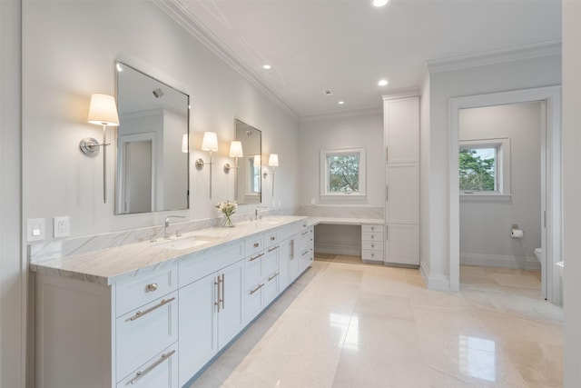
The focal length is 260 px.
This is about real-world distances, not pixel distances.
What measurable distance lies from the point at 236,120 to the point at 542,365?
3.61 meters

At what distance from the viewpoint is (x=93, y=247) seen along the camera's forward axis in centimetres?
167

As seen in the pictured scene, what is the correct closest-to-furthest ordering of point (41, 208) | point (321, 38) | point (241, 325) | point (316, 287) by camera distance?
1. point (41, 208)
2. point (241, 325)
3. point (321, 38)
4. point (316, 287)

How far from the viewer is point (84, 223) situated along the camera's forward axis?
165 cm

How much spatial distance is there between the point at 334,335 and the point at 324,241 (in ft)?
10.3

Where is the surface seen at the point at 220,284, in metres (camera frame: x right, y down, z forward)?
(-0.52, 0.68, 1.95)

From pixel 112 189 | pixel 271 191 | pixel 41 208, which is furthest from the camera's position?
pixel 271 191

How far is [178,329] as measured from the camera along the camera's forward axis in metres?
1.58

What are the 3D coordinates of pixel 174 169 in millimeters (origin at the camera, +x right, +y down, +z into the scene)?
(-1045, -221, 2365)

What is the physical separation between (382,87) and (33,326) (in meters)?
4.60

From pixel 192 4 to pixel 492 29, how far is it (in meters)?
2.93

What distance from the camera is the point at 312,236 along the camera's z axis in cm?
434

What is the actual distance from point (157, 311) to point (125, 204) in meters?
0.87

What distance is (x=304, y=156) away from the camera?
5.52 m

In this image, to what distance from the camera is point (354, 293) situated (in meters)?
3.28

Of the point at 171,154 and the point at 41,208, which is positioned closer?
the point at 41,208

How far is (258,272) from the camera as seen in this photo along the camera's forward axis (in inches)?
99.6

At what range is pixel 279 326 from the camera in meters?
2.49

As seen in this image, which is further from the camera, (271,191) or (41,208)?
(271,191)

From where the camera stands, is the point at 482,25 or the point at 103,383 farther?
the point at 482,25

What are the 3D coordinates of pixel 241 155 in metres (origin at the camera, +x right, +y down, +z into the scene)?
(-0.59, -0.46, 3.15)

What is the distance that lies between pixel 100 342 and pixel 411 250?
423 centimetres

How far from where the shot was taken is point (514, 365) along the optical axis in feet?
6.30
